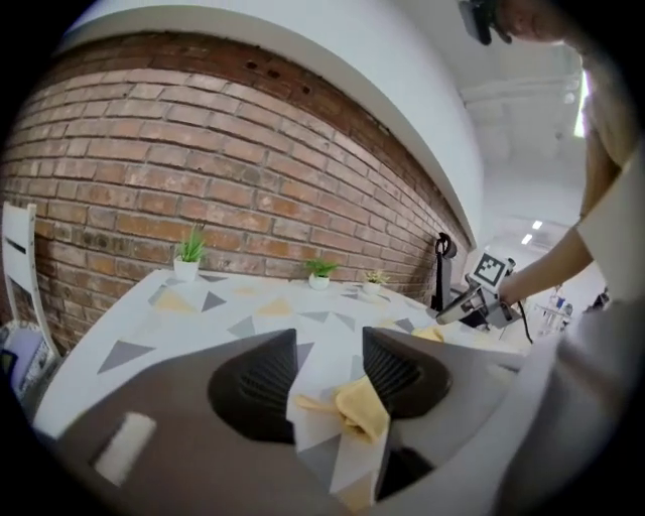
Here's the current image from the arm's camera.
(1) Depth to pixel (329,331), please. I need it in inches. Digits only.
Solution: 10.0
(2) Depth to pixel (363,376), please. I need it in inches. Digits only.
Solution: 6.3
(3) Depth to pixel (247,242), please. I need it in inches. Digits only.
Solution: 15.0
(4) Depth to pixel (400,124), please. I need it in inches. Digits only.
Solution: 17.5
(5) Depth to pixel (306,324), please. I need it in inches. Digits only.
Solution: 10.2
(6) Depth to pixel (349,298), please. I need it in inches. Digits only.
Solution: 17.2
